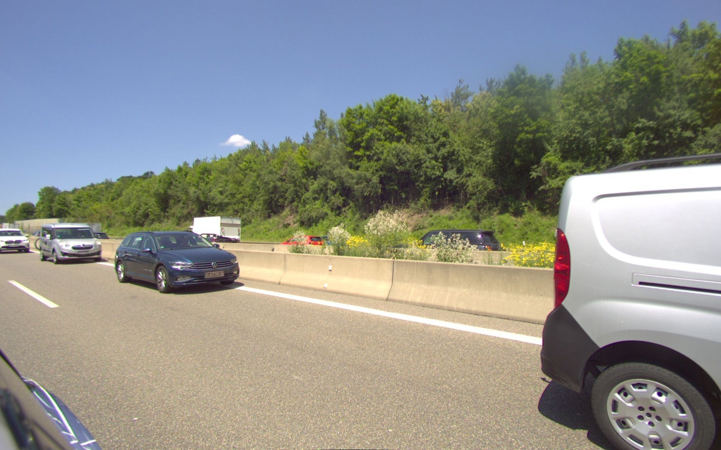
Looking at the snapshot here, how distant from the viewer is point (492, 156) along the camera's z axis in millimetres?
36862

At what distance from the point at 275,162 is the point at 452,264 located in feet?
188

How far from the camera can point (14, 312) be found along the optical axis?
688cm

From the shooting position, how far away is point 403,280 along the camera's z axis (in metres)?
7.43

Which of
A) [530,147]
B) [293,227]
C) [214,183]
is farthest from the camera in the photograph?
[214,183]

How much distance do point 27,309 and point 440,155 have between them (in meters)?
36.4

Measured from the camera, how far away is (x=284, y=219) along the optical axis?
5285 centimetres

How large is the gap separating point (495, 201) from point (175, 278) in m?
34.4

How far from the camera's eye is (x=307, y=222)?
50796 mm

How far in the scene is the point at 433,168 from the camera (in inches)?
1547

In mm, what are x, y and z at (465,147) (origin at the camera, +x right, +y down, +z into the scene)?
(11382, -7677, 38761)

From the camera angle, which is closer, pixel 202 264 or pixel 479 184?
pixel 202 264

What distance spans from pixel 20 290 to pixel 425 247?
10213 millimetres

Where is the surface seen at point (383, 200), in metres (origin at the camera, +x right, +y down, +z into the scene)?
(3.76, -3.00, 48.69)

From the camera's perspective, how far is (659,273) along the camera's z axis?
7.34ft

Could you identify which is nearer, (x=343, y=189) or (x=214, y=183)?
(x=343, y=189)

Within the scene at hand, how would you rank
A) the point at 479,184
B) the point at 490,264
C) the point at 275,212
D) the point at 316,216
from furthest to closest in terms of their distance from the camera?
the point at 275,212, the point at 316,216, the point at 479,184, the point at 490,264

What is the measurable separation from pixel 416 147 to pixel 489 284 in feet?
118

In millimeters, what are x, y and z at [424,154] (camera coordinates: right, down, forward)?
(7638, -7436, 41198)

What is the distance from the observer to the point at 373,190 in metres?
43.8

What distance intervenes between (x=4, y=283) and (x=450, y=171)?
35.4m

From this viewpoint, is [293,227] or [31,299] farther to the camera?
[293,227]

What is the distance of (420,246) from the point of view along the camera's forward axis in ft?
26.9
